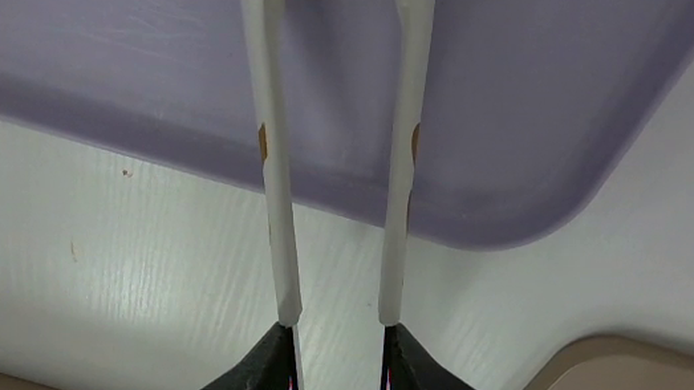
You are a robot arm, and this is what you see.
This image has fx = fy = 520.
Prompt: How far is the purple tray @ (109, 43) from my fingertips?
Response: 108 millimetres

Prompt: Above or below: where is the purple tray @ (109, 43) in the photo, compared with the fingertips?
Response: above

